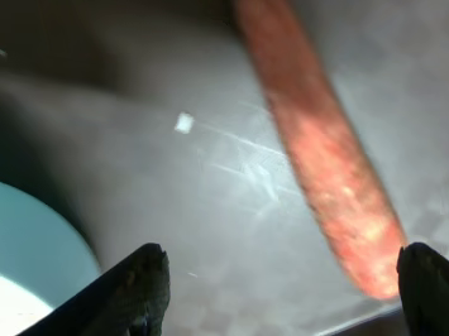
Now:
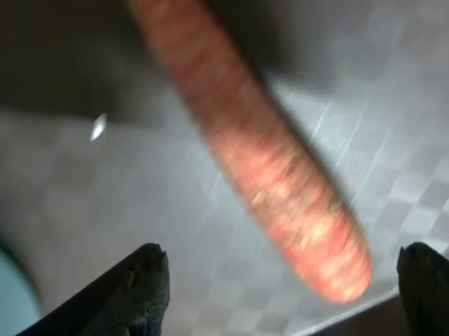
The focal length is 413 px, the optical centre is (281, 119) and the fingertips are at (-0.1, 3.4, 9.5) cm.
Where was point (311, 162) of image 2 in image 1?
[370, 169]
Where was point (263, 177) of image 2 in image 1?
[334, 178]
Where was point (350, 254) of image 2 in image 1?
[396, 254]
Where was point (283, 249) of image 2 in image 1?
[340, 245]
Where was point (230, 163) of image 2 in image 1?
[304, 162]
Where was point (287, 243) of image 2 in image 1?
[345, 239]
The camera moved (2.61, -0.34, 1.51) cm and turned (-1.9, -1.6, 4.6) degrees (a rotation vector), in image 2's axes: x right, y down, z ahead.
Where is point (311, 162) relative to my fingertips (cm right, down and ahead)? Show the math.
In image 1: (370, 169)
Lens distortion: small
Corrected for the turn = (370, 169) rotated by (1.9, 1.6, -4.6) degrees = (385, 148)
Shift in x = 385 - 311 = 74 px
Pixels from centre = 385 - 281 = 104 px
Depth = (focal length * move right - pixels from centre * move ahead) / shift = (413 * 2.61 - 104 * 1.51) / 74 = (1077.93 - 157.04) / 74 = 920.89 / 74 = 12.4 cm
Right of the camera = (x - centre x) * depth / focal length = (311 - 281) * 12.4 / 413 = 0.9 cm
Down from the camera = (y - centre y) * depth / focal length = (162 - 119) * 12.4 / 413 = 1.3 cm
Offset = (right, down, depth) - fingertips = (0.9, 1.3, 12.4) - (-0.1, 3.4, 9.5) = (1.0, -2.1, 2.9) cm
Between the fingers? no
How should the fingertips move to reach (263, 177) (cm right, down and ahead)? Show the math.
In image 1: (334, 178)
Lens distortion: small
Corrected for the turn = (334, 178) rotated by (1.9, 1.6, -4.6) degrees = (350, 159)
Shift in x = 350 - 263 = 87 px
Pixels from centre = 350 - 281 = 69 px
Depth = (focal length * move right - pixels from centre * move ahead) / shift = (413 * 2.61 - 69 * 1.51) / 87 = (1077.93 - 104.19) / 87 = 973.74 / 87 = 11.2 cm
Right of the camera = (x - centre x) * depth / focal length = (263 - 281) * 11.2 / 413 = -0.5 cm
Down from the camera = (y - centre y) * depth / focal length = (177 - 119) * 11.2 / 413 = 1.6 cm
Offset = (right, down, depth) - fingertips = (-0.5, 1.6, 11.2) - (-0.1, 3.4, 9.5) = (-0.4, -1.8, 1.7) cm
Between the fingers? no
